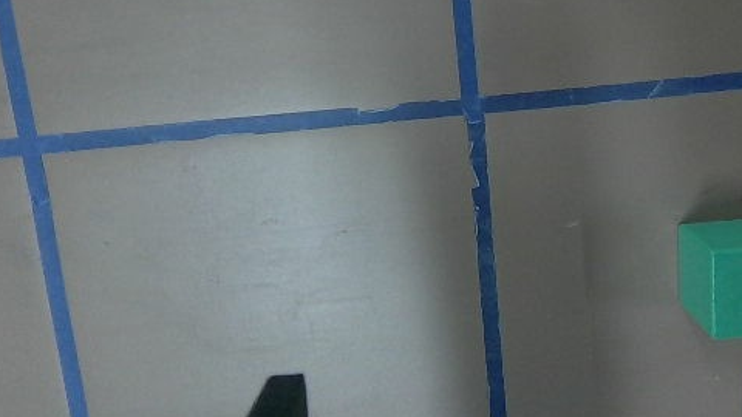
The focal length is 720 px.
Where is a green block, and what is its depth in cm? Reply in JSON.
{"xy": [741, 277], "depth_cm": 36.7}
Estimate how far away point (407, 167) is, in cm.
39.8
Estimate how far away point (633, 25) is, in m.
0.39
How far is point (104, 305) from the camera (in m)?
0.40
